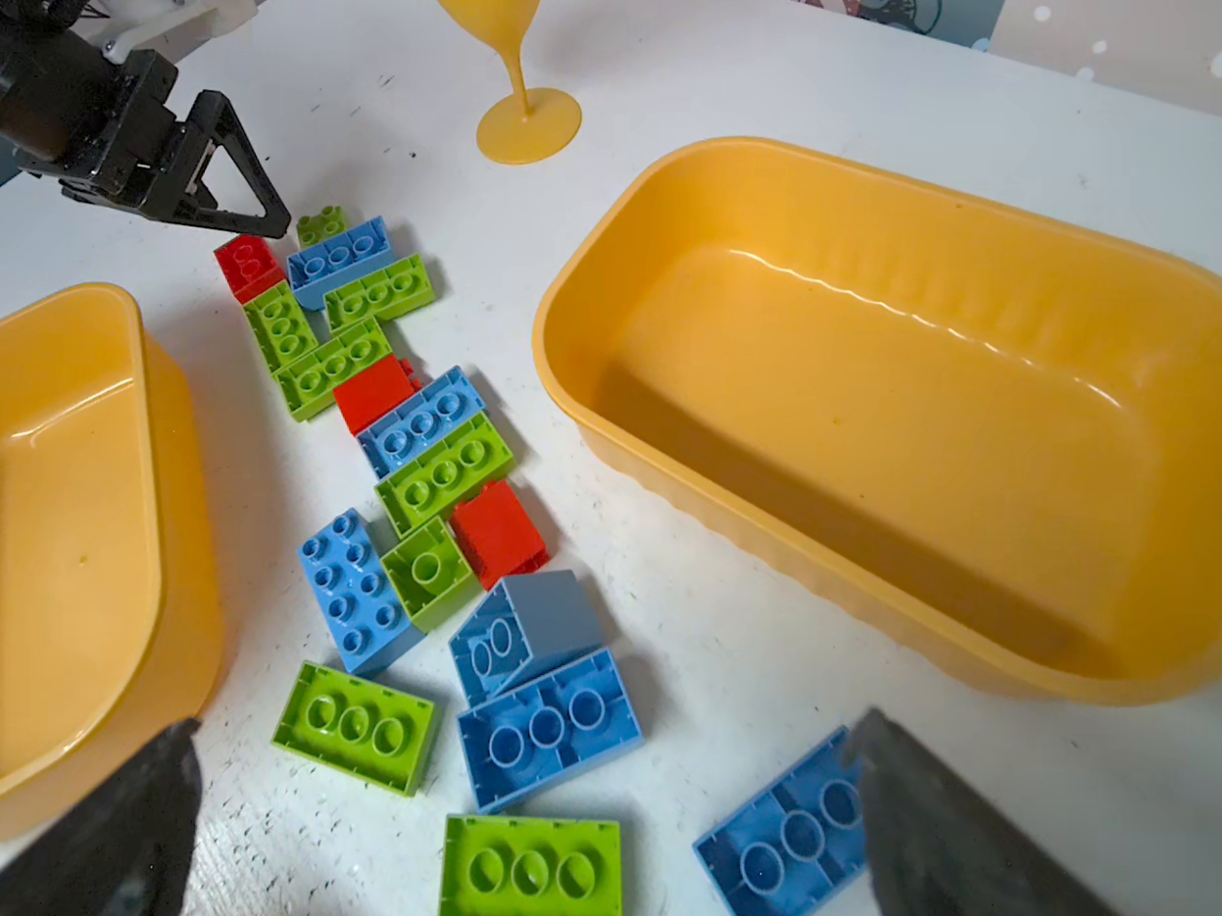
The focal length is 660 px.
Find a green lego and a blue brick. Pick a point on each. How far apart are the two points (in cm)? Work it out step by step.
Green lego: pixel (530, 875), depth ≈ 23.2 cm
Blue brick: pixel (550, 728), depth ≈ 25.0 cm
Offset across the image ≈ 4.0 cm
Depth offset = 25.0 − 23.2 = 1.8 cm
Total distance = √(offset across the image² + depth offset²) = √(4.0² + 1.8²) = 4.4 cm
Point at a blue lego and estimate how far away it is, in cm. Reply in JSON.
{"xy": [530, 626], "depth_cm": 24.8}
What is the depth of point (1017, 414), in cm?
28.2
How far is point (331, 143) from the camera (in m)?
0.51
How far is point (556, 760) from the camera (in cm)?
24.7
